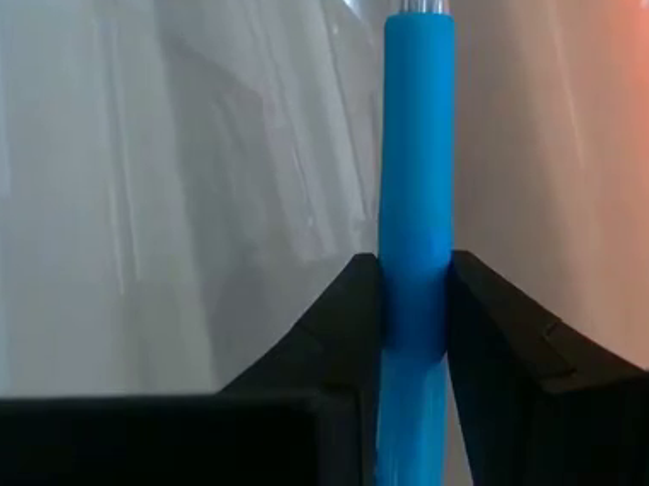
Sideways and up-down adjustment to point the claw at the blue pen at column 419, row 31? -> 0.1 cm to the right; 4.6 cm up
